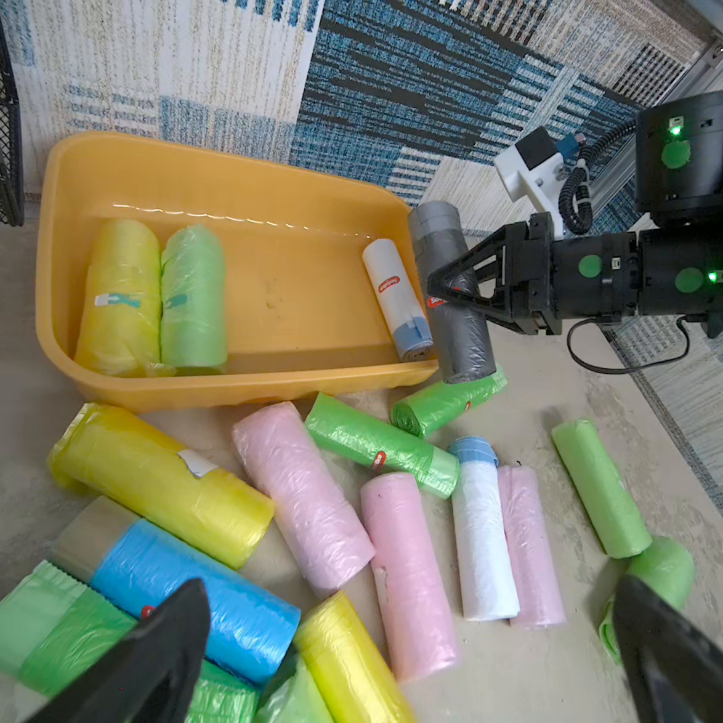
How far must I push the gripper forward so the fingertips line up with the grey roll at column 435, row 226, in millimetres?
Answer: 299 millimetres or so.
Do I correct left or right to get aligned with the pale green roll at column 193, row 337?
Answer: Left, no doubt.
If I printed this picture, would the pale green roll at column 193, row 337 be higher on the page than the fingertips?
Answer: Yes.
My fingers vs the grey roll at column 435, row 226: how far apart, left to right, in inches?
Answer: 0.7 inches right, more or less.
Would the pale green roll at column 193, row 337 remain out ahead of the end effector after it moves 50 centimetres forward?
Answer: no
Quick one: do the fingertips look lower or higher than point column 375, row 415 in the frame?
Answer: In the frame, the fingertips appear lower than point column 375, row 415.
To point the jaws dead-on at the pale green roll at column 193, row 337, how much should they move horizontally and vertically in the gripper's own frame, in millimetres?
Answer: You'd move 168 millimetres left and 41 millimetres down.
